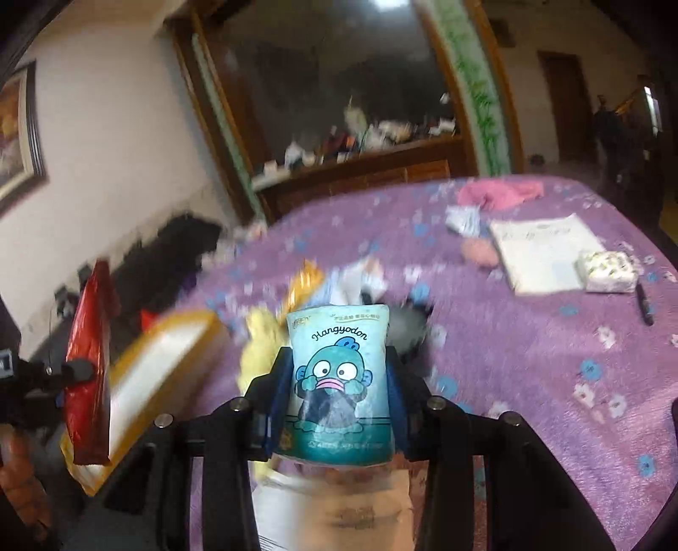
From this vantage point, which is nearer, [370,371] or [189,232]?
[370,371]

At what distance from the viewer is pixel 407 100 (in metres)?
1.05

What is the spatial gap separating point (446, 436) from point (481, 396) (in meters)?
0.14

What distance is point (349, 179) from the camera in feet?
4.08

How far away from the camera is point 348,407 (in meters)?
0.09

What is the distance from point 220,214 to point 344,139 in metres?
1.11

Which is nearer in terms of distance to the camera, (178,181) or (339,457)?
(339,457)

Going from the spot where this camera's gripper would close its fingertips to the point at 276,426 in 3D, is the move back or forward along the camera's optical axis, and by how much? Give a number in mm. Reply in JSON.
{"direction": "back", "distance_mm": 53}

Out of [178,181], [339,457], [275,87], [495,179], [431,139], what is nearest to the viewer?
[339,457]

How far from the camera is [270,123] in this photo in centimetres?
140.5

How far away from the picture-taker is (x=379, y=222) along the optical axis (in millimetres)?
537

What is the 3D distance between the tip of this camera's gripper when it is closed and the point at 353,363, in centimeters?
2.6

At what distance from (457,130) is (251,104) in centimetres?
127.7

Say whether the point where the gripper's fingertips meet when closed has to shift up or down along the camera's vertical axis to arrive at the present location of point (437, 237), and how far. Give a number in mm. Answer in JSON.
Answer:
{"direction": "up", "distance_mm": 117}

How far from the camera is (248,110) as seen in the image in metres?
1.36

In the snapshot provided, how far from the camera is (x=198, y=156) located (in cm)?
159.4

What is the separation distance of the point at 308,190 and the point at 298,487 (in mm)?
1410

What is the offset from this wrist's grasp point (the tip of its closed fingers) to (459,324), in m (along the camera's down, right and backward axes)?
(0.002, 0.120, -0.109)

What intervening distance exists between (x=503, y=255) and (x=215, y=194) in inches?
77.87

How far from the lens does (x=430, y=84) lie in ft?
3.17

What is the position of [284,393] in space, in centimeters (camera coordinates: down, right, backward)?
(4.1, -2.0, -9.2)

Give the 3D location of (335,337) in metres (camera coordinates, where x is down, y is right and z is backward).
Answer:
(0.023, -0.001, -0.112)

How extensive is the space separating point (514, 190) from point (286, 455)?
599 mm

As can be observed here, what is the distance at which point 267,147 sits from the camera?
4.946ft

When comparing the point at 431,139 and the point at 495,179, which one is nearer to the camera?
the point at 495,179

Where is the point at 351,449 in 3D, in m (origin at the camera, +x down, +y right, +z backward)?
(0.063, 0.005, -0.085)

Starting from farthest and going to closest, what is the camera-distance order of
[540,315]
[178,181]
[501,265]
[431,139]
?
1. [178,181]
2. [431,139]
3. [501,265]
4. [540,315]
